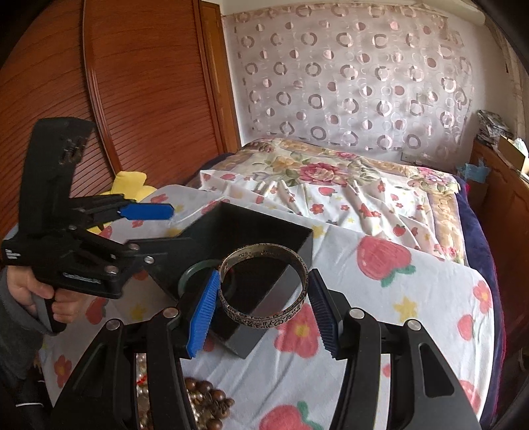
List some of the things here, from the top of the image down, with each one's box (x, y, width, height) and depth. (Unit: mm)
1. floral blanket: [190, 138, 276, 126], 685 mm
2. black open box: [180, 202, 132, 156], 242 mm

